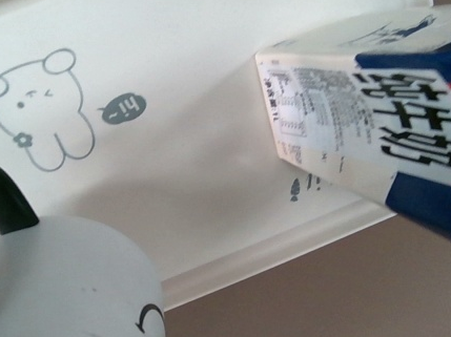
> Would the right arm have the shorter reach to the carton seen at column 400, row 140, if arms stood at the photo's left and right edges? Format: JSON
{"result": "yes"}
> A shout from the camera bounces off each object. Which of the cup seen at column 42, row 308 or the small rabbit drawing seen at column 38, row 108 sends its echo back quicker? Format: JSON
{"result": "the cup"}
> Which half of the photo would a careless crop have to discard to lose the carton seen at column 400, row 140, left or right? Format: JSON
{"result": "right"}
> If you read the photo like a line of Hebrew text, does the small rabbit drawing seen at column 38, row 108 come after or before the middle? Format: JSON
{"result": "after"}
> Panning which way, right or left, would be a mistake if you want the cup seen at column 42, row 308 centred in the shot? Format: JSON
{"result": "right"}
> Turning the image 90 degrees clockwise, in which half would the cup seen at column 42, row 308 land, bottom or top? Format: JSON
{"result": "top"}
